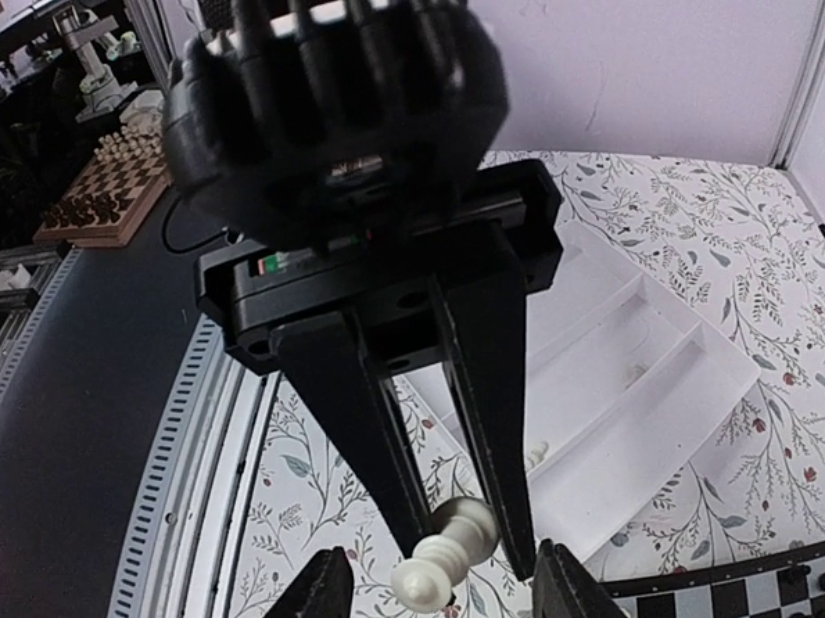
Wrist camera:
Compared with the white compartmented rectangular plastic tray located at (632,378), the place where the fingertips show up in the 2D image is lower.
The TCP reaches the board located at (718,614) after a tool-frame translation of 217 millimeters right, 226 millimeters down and 87 millimeters forward.
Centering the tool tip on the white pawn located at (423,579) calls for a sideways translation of 3 millimeters left.
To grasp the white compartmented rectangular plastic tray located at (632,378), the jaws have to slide right.
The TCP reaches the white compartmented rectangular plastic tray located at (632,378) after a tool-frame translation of 188 millimeters right, 135 millimeters down and 294 millimeters forward.
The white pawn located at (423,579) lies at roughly 93 millimeters from the camera.
